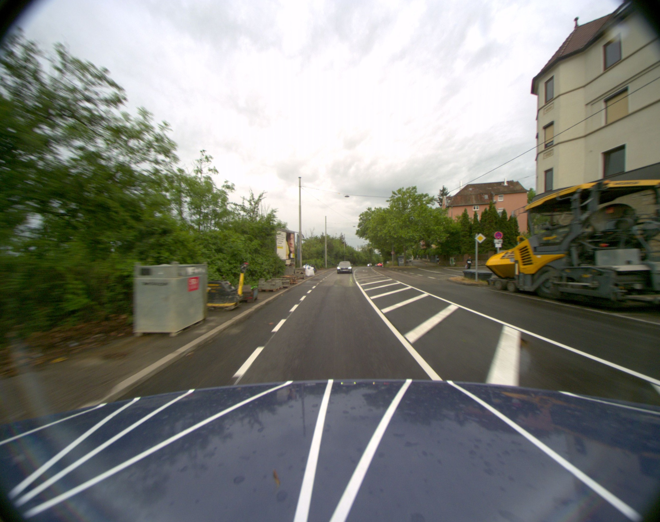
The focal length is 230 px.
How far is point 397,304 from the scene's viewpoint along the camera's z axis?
813cm

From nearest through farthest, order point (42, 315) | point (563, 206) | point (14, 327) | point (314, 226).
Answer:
point (14, 327) < point (42, 315) < point (563, 206) < point (314, 226)

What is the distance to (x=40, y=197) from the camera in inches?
192

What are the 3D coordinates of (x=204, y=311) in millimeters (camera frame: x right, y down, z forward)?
(-3036, 1130, 5541)

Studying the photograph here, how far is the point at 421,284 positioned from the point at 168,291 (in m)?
13.7

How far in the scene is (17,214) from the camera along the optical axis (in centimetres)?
464

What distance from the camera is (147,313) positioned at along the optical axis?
444 centimetres

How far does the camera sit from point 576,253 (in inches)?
296

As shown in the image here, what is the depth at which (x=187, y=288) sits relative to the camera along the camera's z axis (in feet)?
16.0

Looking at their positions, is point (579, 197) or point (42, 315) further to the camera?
point (579, 197)

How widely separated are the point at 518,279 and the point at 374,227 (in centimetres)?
2828

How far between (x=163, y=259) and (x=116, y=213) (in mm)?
1502

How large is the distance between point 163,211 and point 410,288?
1127cm

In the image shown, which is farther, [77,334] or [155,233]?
[155,233]

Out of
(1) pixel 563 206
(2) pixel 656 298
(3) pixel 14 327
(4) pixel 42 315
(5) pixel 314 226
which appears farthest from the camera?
(5) pixel 314 226

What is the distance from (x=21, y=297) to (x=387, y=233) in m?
35.3

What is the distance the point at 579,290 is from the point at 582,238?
65.7 inches

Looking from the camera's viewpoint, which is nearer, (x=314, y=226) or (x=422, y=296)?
(x=422, y=296)

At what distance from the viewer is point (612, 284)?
636 cm

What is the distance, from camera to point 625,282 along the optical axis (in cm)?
642

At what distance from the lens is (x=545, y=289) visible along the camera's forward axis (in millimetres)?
8754

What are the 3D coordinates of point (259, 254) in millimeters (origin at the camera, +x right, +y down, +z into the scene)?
(-4467, -564, 14349)

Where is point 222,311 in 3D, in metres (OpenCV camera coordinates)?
(-3.20, 1.41, 6.83)
